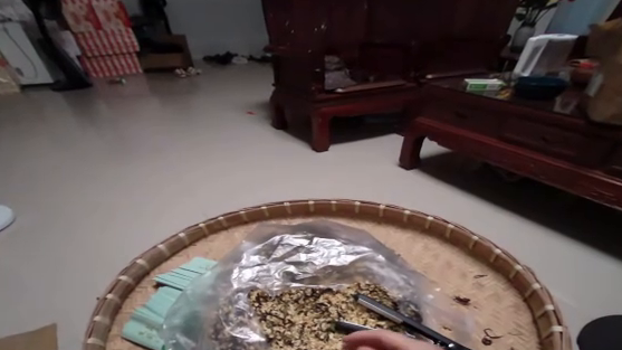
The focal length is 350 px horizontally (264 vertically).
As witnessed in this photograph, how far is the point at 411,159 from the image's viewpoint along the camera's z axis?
6.426 ft

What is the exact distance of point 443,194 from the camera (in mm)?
1830

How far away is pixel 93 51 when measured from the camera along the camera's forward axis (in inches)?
178.50

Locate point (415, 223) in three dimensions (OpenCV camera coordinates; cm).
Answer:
(22.0, 13.6, 72.1)

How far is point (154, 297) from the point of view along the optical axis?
1.728ft

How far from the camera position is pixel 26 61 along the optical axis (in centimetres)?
414.9

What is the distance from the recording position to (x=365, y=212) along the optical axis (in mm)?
775

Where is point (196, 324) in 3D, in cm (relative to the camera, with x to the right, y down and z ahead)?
(-13.3, 22.5, 35.7)

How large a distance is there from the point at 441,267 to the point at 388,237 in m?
0.143

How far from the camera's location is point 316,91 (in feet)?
6.921

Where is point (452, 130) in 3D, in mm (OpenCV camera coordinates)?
(624, -237, 1655)

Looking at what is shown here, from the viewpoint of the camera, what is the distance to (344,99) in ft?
7.002

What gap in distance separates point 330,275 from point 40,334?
0.613 m

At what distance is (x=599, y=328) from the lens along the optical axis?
3.141 ft
